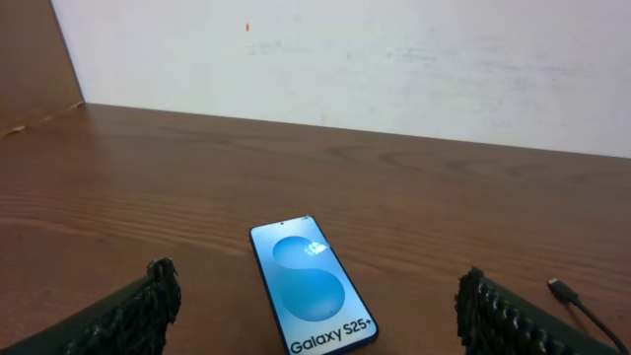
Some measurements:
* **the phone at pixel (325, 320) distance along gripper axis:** 11 centimetres
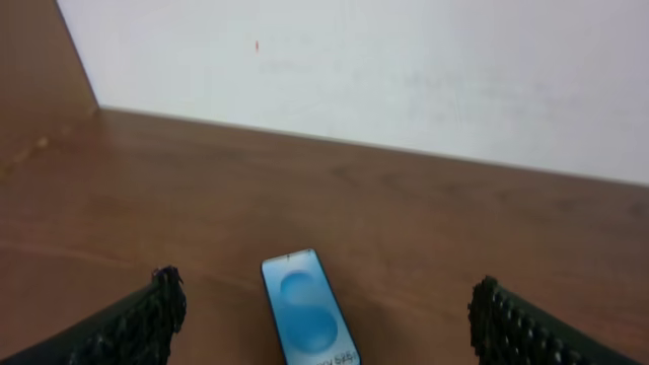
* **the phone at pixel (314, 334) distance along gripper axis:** 18 centimetres
